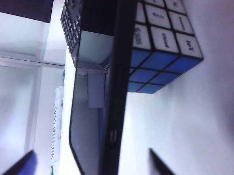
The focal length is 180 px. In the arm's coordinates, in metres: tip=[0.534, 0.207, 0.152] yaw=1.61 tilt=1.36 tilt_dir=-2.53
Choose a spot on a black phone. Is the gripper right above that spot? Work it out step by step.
Black phone: pixel (115, 84)
Going straight down, the gripper lands at: (193, 154)
Gap right in the image ≈ 0.036 m (measured in the arm's xy plane; from this camera angle, the point appears left of the landing spot)
Gap up in the image ≈ 0.024 m
Image right, in the arm's axes = (cos(yaw), sin(yaw)) = (cos(1.61), sin(1.61)) = (-0.039, 0.999)
Image up, in the arm's axes = (-sin(yaw), cos(yaw)) = (-0.999, -0.039)
Move = gap right × image right + gap up × image up = 0.036 × (-0.039, 0.999) + 0.024 × (-0.999, -0.039) = (-0.025, 0.035) m
New position = tip + move = (0.534, 0.207) + (-0.025, 0.035) = (0.509, 0.242) m
Distance to move = √((-0.025)² + 0.035²) = 0.043 m
Lined up (within 0.02 m)? 0.043 ≥ 0.02, so no
